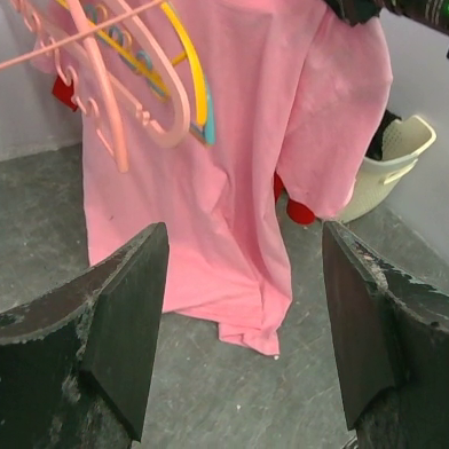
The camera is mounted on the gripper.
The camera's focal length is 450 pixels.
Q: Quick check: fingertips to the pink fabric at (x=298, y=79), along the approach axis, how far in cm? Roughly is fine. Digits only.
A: 34
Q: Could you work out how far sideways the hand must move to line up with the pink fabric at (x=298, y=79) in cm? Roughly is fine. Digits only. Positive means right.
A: 6
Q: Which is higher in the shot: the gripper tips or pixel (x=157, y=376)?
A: the gripper tips
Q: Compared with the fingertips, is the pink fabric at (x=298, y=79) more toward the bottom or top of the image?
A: top
